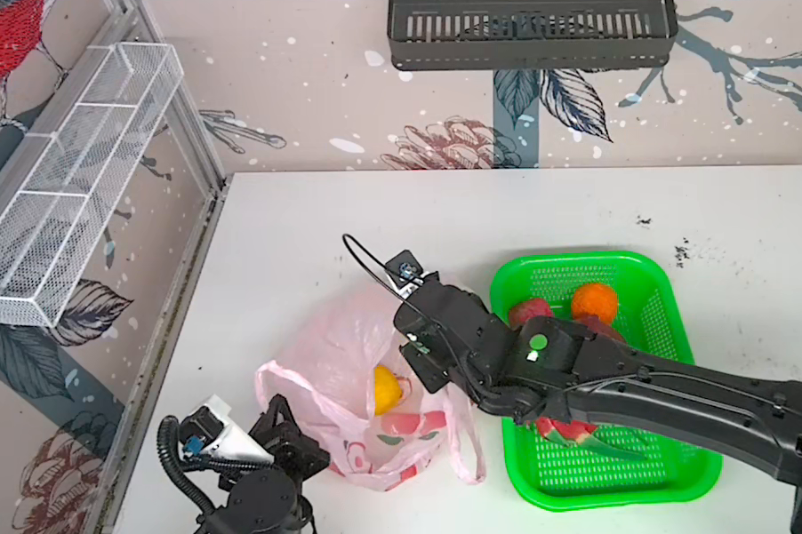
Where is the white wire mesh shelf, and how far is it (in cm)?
(60, 191), 79.7 cm
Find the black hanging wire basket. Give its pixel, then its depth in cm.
(487, 21), 110.4 cm
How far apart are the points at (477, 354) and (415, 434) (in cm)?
31.1
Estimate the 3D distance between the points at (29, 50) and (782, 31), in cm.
111.0
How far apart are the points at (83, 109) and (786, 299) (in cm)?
107.6
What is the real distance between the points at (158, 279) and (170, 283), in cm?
2.0
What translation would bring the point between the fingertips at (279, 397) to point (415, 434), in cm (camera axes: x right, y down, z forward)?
15.2, 6.4, 6.6
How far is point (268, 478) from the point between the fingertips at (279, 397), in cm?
19.2
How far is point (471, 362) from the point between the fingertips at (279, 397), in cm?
31.1
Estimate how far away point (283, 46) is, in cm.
108.5
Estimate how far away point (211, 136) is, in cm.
122.6
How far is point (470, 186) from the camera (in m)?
1.281
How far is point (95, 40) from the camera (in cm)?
93.4
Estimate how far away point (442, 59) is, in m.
0.946
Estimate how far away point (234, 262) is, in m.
1.118
